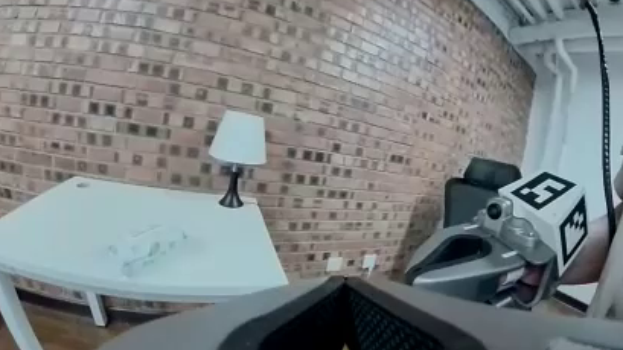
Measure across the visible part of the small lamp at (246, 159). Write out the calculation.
Physical size: about 16.7 cm
Edge pixels: (218, 159), (265, 159)
Size in the image = 265 - 218 = 47 px
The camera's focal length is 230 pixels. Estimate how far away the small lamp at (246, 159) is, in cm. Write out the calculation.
Distance from the camera = focal length * physical size / size in the image = 230 * 16.7 / 47 = 81.7 cm
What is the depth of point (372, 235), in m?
1.36
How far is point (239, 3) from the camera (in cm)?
78.7
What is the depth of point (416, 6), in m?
1.17
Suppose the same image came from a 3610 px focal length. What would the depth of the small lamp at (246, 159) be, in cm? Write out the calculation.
Distance from the camera = focal length * physical size / size in the image = 3610 * 16.7 / 47 = 1282.7 cm
